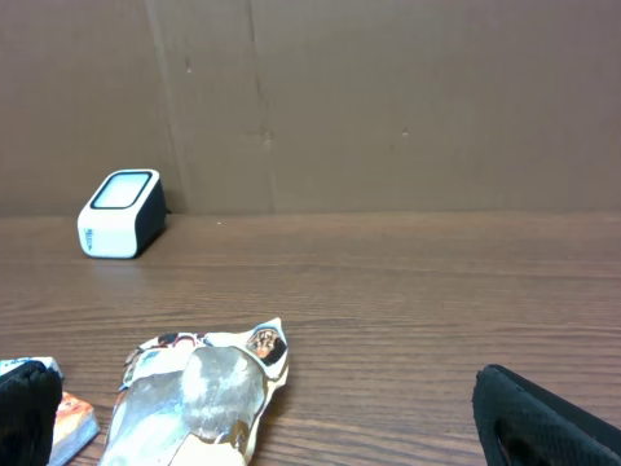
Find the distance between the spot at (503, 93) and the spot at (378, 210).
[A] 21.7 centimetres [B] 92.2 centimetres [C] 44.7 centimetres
A
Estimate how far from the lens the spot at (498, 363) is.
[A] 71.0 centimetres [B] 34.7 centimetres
B
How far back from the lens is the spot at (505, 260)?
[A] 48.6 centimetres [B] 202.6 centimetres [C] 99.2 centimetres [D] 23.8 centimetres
A
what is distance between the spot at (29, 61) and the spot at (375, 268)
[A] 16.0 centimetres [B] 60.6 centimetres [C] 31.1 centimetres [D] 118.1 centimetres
B
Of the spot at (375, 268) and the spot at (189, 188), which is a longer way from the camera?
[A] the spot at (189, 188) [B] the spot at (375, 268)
A
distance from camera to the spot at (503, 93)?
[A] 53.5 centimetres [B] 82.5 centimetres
A
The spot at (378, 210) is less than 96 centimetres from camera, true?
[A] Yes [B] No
A
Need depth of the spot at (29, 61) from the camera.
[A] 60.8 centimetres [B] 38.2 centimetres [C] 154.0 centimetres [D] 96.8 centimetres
A
